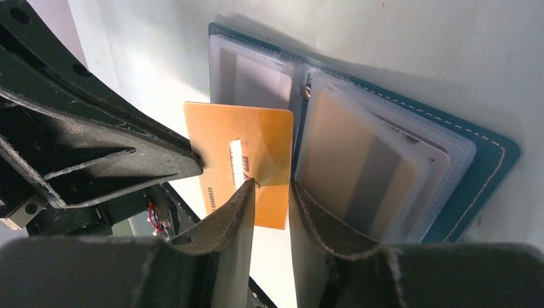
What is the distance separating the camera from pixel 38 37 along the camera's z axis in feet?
0.442

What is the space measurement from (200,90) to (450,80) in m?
0.169

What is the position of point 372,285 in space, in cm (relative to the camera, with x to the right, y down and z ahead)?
(1.3, 1.7, 3.6)

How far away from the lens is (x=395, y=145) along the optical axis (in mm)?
94

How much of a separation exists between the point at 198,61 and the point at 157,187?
249 mm

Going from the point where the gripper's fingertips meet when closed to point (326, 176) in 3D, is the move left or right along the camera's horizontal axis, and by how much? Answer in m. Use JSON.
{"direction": "right", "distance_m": 0.025}

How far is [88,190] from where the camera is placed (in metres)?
0.156

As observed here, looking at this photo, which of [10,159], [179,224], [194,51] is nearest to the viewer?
[10,159]

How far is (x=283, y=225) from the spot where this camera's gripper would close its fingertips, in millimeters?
30

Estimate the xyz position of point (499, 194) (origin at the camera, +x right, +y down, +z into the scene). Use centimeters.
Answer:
(7.0, 1.3, 8.5)

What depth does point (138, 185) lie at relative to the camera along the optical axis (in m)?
0.155

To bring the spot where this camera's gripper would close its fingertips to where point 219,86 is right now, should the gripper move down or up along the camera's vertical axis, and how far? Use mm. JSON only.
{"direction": "up", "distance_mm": 55}

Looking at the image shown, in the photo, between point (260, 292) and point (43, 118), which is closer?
point (43, 118)

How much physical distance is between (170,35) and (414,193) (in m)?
0.209

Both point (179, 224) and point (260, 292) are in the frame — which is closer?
point (260, 292)

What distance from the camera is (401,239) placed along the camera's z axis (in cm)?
10.4

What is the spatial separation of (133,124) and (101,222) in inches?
11.71

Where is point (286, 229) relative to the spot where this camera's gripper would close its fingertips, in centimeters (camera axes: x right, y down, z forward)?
(1.0, 3.3, 3.4)

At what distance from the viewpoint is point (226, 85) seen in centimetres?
15.2

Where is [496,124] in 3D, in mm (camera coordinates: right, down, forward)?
(64, -9, 79)

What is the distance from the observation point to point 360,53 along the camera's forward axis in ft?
0.341

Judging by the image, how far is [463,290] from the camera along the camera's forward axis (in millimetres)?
29

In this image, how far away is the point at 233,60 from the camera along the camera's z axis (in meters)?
0.141

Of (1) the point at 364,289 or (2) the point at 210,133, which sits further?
(2) the point at 210,133

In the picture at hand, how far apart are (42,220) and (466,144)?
421mm

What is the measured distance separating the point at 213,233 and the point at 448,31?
9.0 centimetres

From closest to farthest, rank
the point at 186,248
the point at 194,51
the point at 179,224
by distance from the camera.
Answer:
the point at 186,248 < the point at 194,51 < the point at 179,224
